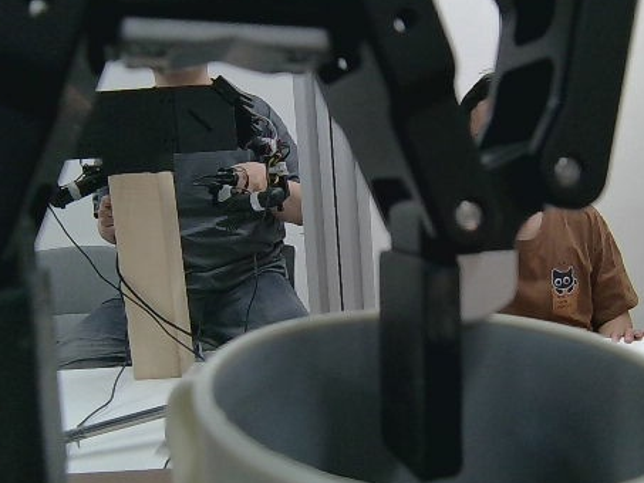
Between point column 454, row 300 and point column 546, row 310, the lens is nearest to point column 454, row 300.
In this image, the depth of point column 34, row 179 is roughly 10.2 cm.
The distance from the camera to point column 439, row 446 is 11.7 cm.
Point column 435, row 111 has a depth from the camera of 11.1 cm.
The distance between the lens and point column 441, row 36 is 11.0 cm.
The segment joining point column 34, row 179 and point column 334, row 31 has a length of 5.3 cm.
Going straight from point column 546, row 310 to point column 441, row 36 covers 148.5 cm.
